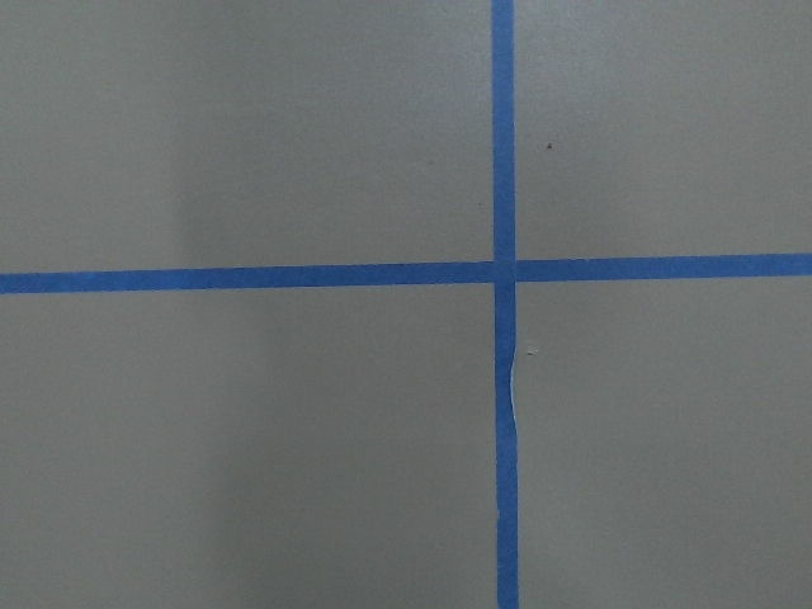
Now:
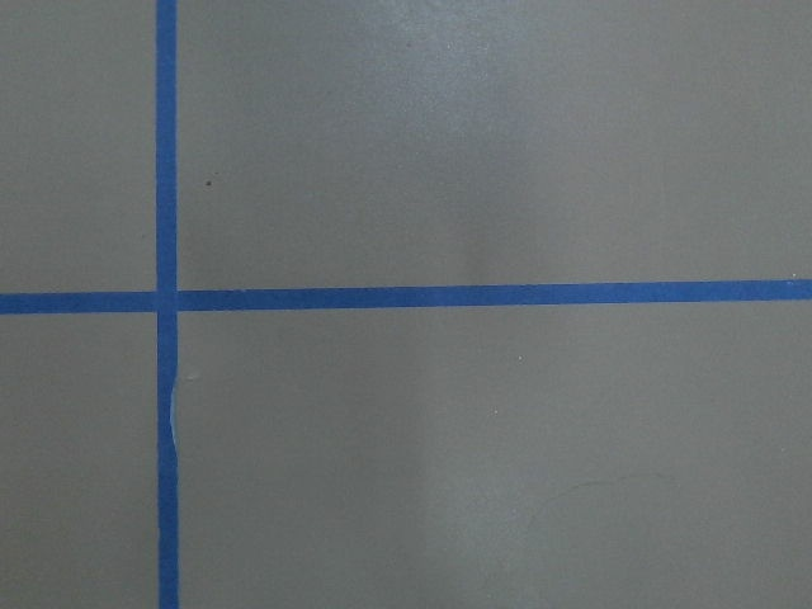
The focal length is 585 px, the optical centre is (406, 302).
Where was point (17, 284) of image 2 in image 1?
[350, 256]
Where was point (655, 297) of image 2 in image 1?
out of view
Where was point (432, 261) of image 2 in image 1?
[792, 227]
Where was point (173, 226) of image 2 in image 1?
[511, 193]
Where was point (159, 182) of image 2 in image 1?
[496, 147]
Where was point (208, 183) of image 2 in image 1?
[548, 147]
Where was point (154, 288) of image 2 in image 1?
[491, 258]
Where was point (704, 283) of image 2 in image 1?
out of view
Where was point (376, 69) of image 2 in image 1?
[729, 20]
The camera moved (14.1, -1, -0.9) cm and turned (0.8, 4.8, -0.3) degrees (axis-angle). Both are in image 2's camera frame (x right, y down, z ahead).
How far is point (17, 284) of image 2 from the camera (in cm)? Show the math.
In image 1: (350, 256)
Lens distortion: small
Corrected for the turn = (350, 256) rotated by (-0.8, -4.8, 0.3) degrees = (300, 263)
Shift in x = 300 - 17 = 283 px
Pixels from centre = 300 - 406 = -106 px
Depth = (focal length · move right - pixels from centre · move ahead) / shift = (585 · 14.1 - (-106) · (-0.9)) / 283 = (8248.5 - 95.4) / 283 = 8153.1 / 283 = 28.8 cm
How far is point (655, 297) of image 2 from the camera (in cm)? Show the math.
In image 1: out of view, so can't triangulate
Depth by eye ≈ 29.4 cm
